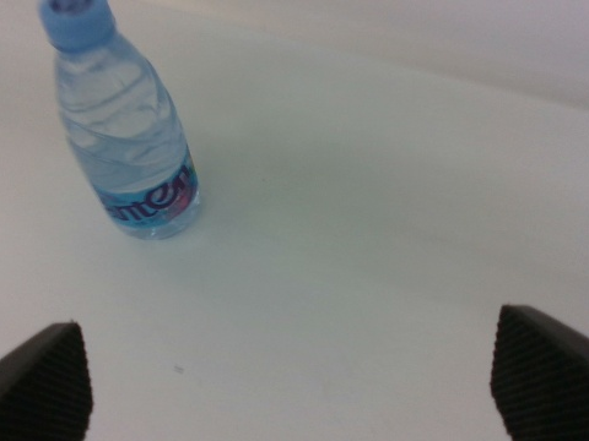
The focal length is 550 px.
the spot at <97, 403> camera depth: 32 cm
the spot at <473, 407> camera depth: 32 cm
the spot at <115, 268> camera depth: 37 cm
